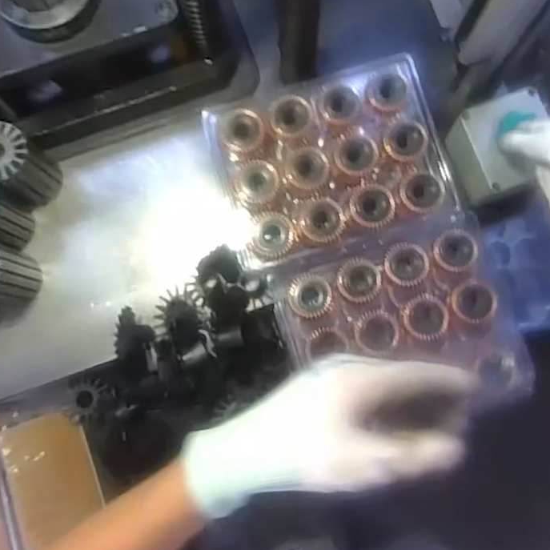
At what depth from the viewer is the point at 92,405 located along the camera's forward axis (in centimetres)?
55.7

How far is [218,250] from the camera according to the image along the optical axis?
21.34 inches

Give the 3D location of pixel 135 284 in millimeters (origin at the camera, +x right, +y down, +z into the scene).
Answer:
(-135, 9, 550)

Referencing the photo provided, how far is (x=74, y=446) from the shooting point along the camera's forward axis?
1.806 feet

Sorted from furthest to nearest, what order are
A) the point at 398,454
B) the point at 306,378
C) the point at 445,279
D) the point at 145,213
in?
the point at 145,213, the point at 445,279, the point at 306,378, the point at 398,454

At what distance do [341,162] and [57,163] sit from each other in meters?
0.285

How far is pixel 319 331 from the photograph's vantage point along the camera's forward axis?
1.609 ft

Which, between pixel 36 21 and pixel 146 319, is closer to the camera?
pixel 36 21

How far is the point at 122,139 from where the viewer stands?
0.569 m

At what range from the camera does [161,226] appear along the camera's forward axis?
0.556 m

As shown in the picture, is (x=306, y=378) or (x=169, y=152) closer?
(x=306, y=378)

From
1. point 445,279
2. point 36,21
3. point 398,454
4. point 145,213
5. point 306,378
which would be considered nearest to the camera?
point 398,454

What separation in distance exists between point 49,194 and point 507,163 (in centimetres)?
43.3

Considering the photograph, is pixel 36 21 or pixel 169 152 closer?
pixel 36 21

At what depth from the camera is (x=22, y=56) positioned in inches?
18.39

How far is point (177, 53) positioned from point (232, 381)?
1.038 ft

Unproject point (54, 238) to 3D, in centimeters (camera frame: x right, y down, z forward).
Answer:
(-21.8, -3.7, 56.3)

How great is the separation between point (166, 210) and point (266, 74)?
0.578 ft

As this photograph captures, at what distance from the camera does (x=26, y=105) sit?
0.543 meters

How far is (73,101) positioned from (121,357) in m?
0.252

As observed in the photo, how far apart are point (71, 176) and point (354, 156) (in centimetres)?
28.4

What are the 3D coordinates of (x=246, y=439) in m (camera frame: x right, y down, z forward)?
(-0.016, 0.096, 0.330)

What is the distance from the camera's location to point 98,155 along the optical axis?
0.570 m
